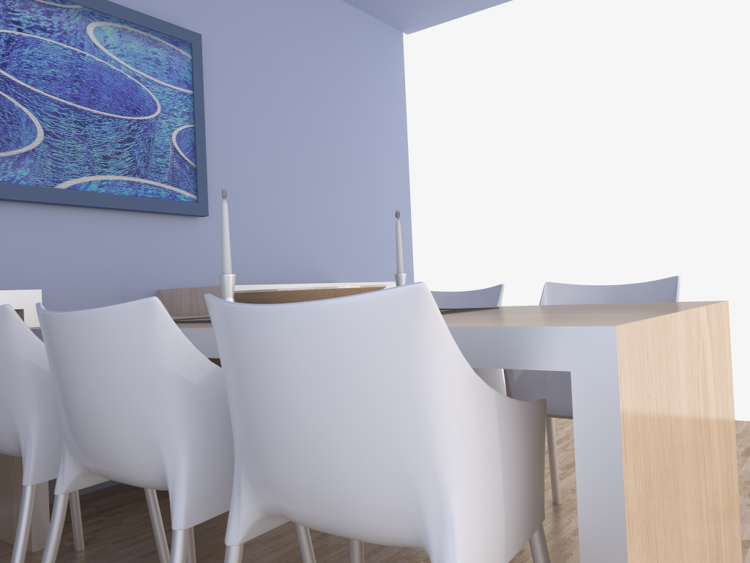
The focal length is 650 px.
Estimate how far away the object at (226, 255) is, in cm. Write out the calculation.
Opposite edges: (225, 188), (225, 300)
True span ≈ 27.6 cm
Span in the image = 300 - 188 = 112 px
Depth = focal length * true span / span in the image = 650 * 27.6 / 112 = 160.2 cm
